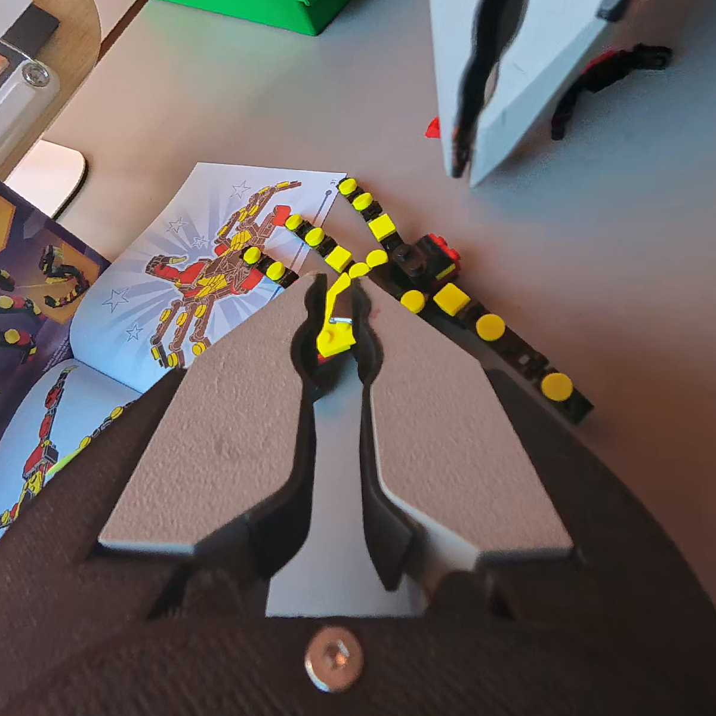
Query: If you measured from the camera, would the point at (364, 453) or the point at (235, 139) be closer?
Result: The point at (364, 453).
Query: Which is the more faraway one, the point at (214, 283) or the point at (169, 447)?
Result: The point at (214, 283).
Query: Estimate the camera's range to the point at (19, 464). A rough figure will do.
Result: 8 inches.
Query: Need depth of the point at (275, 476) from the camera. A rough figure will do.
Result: 3 inches.
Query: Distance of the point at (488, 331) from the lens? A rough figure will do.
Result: 6 inches.
